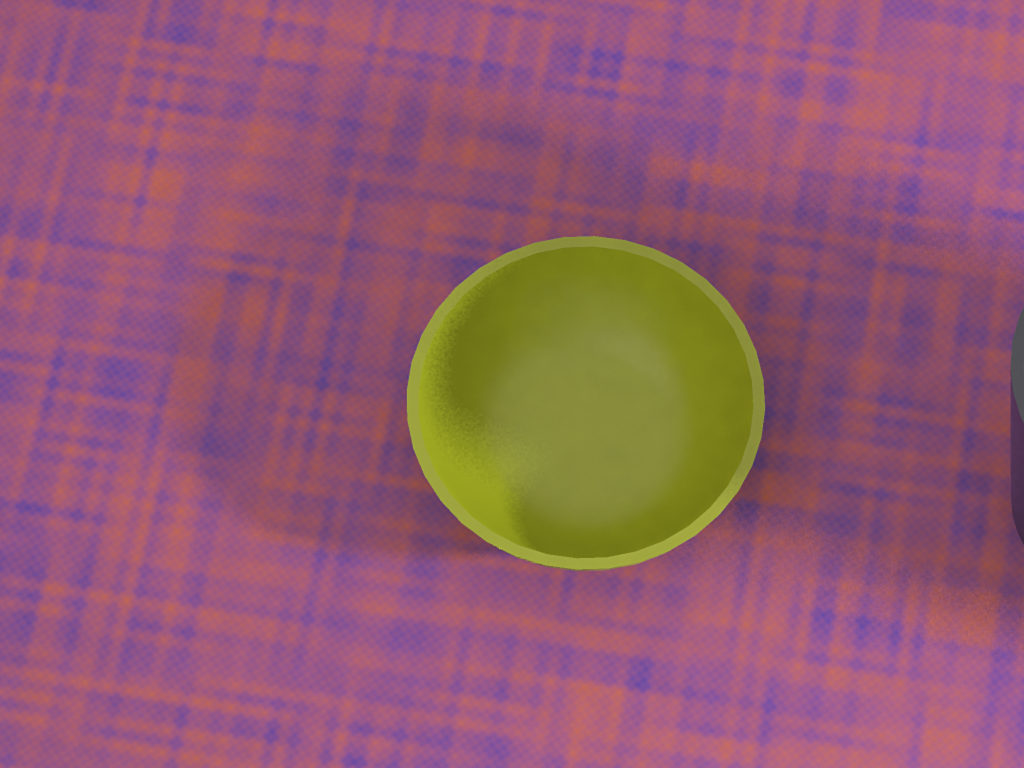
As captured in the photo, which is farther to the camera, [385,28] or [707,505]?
[385,28]

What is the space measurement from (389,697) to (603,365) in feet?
0.353

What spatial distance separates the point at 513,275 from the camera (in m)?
0.917

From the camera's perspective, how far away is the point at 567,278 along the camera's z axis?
92.3 centimetres

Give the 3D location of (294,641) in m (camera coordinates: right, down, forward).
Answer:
(-0.057, 0.068, 0.906)

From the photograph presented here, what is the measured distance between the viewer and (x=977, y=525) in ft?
3.006

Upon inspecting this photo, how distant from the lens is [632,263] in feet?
3.006

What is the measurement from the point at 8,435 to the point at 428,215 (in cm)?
13.0

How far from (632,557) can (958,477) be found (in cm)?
9.9

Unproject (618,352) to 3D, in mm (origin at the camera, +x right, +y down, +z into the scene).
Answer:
(29, -8, 930)

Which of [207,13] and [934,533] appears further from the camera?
[207,13]

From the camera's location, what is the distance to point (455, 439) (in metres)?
0.914

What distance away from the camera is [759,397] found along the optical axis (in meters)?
0.897

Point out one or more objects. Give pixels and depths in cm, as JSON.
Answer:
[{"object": "bowl", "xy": [585, 403], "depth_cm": 92.6}]

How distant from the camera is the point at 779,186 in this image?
0.954m

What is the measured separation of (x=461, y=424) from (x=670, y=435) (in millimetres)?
56

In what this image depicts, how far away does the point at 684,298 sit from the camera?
916 mm
